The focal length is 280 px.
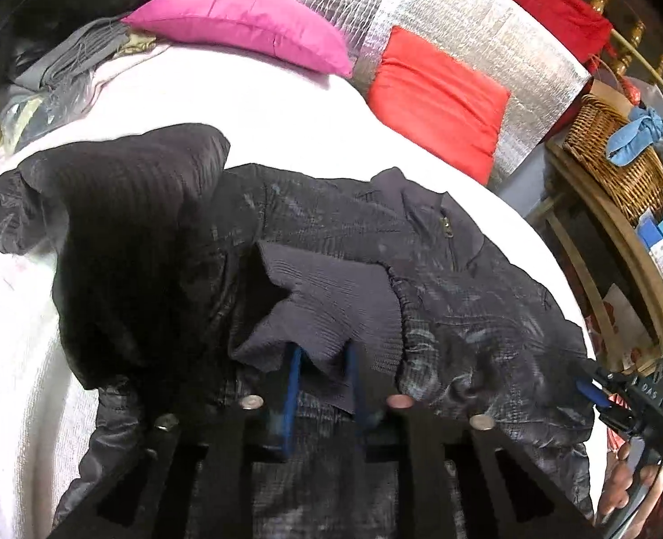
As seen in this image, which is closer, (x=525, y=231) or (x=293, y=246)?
(x=293, y=246)

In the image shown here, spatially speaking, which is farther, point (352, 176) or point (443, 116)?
point (443, 116)

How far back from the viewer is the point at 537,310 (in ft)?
0.864

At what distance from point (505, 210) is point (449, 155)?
0.605 ft

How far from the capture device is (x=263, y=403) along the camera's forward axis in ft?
0.239

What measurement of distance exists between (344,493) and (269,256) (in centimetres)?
13.6

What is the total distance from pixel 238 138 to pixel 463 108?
58.9 cm

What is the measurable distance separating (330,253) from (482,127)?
66.4 cm

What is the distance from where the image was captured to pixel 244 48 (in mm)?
309

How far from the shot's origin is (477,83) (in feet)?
1.835

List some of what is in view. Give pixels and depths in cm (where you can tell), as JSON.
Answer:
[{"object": "dark quilted jacket", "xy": [458, 281], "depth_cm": 21.7}, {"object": "black ribbed hem", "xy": [136, 186]}, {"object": "pink pillow", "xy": [242, 22]}, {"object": "silver headboard", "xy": [449, 26]}, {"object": "red pillow", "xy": [440, 101], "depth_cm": 55.2}, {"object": "wicker basket", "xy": [627, 184]}]

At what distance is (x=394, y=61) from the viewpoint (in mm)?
541

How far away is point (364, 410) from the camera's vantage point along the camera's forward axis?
0.239ft

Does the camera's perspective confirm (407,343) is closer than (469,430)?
No

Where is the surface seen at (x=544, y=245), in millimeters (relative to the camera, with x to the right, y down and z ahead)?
(570, -70, 570)

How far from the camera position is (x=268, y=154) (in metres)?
0.293

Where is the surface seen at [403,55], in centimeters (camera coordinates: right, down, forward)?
(19.2, -56.0, 53.9)

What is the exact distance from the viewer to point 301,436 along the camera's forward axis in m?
0.123
